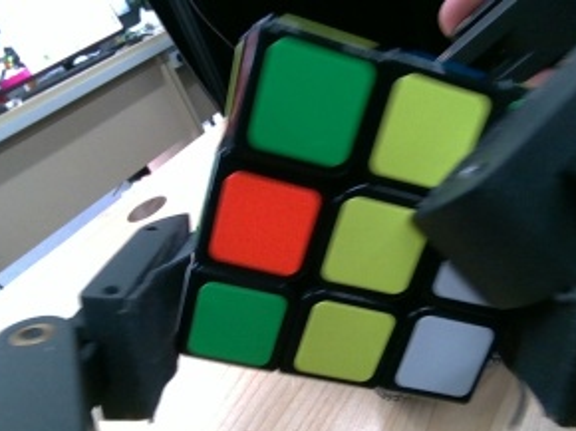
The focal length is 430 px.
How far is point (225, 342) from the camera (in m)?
0.10
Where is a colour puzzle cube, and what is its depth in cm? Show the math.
Position in the image: (326, 298)
Endpoints: (327, 379), (388, 53)
Size in pixels = √((388 - 327)² + (379 - 53)²) = 332 px
Real size ≈ 7.5 cm
Depth = focal length × real size / size in pixels = 430 × 7.5 / 332 = 9.7 cm
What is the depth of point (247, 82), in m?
0.09
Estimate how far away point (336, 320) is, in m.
0.10
